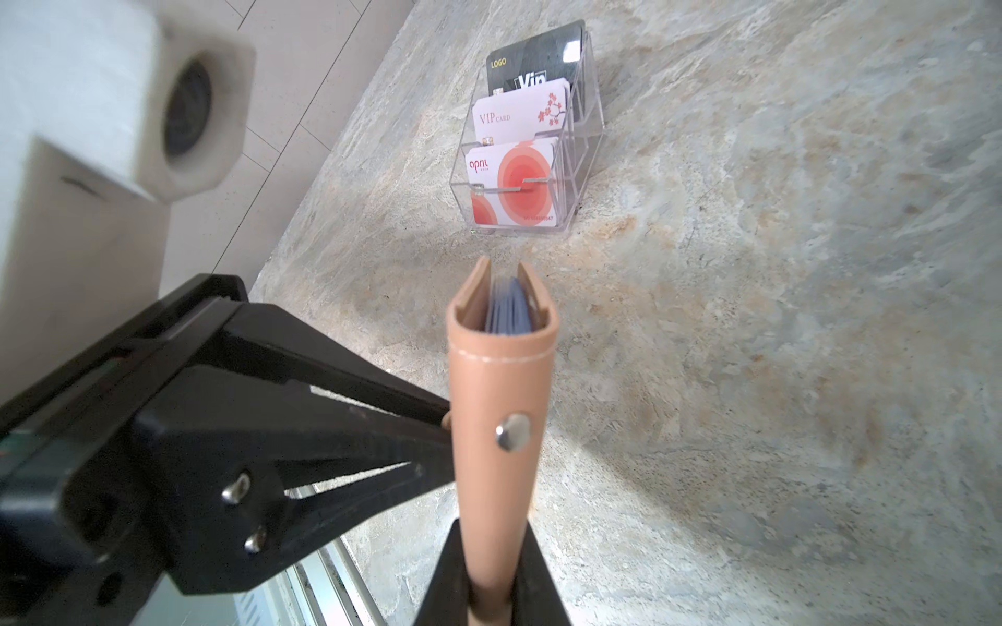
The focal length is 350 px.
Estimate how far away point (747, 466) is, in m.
0.17
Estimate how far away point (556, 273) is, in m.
0.28
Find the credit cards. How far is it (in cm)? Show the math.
Pixel: (518, 116)
Endpoints: (517, 89), (529, 140)
Size in the image = sqrt((529 - 517)^2 + (140 - 89)^2) = 52 px
Real size ≈ 3.9 cm
Distance from the camera = focal length * real size / size in the image = 350 * 3.9 / 52 = 26.2 cm
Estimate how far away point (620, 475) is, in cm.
20.5
